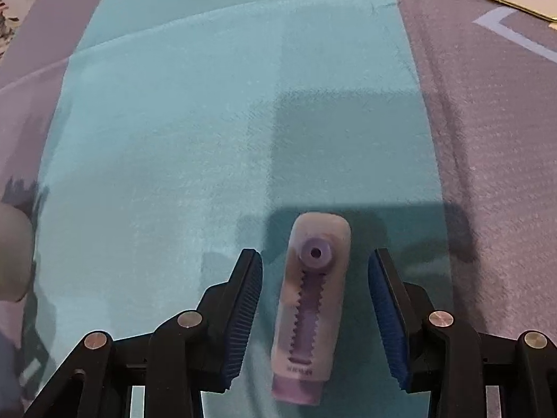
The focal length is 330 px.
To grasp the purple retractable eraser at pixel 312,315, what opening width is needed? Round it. 1 in
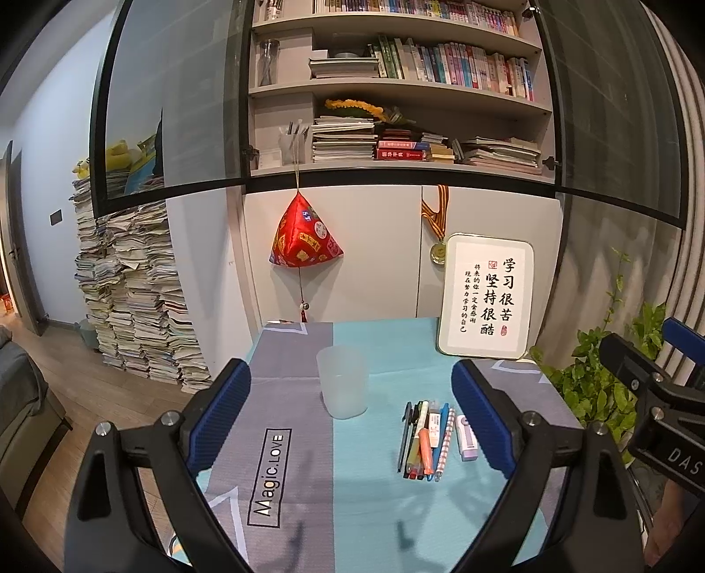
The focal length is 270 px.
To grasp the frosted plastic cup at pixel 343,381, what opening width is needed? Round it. 3 in
